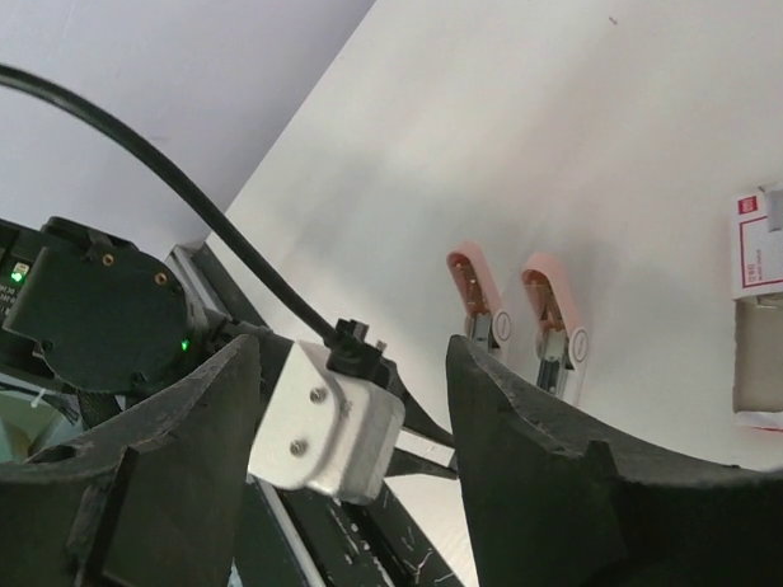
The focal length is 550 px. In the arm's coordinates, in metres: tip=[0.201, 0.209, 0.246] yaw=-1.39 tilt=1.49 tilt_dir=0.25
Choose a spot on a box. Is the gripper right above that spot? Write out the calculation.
Box: at (779, 374)
Where the gripper would land: (639, 486)
Error right in the image ~ 0.083 m
Error up in the image ~ 0.043 m
Image right, in the arm's axes = (cos(yaw), sin(yaw)) = (cos(-1.39), sin(-1.39)) = (0.180, -0.984)
Image up, in the arm's axes = (-sin(yaw), cos(yaw)) = (0.984, 0.180)
Move = error right * image right + error up * image up = 0.083 * (0.180, -0.984) + 0.043 * (0.984, 0.180) = (0.057, -0.074) m
New position = tip + move = (0.201, 0.209) + (0.057, -0.074) = (0.258, 0.135) m
Distance to move = sqrt(0.057**2 + (-0.074)**2) = 0.093 m
Lined up (within 0.02 m)? 0.093 >= 0.02, so no
